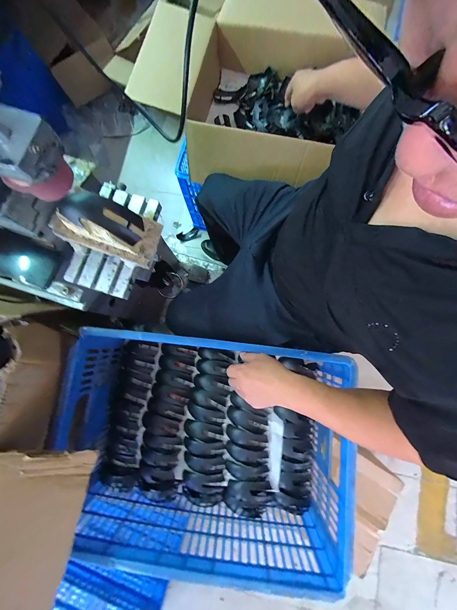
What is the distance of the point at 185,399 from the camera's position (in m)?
0.668

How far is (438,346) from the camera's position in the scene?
0.630 ft

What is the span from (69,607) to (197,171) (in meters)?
1.235

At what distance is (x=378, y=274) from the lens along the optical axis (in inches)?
9.17

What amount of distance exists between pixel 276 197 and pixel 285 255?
0.236 metres

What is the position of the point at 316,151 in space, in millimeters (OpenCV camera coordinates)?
(250, -432, 635)

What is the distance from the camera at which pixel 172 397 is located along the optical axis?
0.666 meters

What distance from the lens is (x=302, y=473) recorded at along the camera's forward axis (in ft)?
2.030

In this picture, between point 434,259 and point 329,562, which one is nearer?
point 434,259

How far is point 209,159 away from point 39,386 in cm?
72.6

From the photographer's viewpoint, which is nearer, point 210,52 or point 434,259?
point 434,259

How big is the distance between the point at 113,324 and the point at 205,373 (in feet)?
1.604

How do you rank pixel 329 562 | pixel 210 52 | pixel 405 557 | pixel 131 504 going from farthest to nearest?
1. pixel 405 557
2. pixel 210 52
3. pixel 131 504
4. pixel 329 562

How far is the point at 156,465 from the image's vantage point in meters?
0.626

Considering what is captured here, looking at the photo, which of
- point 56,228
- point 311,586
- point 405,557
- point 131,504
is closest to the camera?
point 56,228

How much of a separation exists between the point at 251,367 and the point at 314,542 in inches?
19.72

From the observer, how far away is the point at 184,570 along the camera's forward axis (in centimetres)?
45.5

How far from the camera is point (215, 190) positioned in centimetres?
69.6

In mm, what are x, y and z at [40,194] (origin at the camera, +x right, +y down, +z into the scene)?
(-222, -130, 265)

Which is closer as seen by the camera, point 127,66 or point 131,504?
point 131,504

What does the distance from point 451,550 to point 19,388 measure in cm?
166.5

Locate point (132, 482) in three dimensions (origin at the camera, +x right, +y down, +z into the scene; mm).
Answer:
(-272, 505, 639)

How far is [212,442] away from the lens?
2.063ft
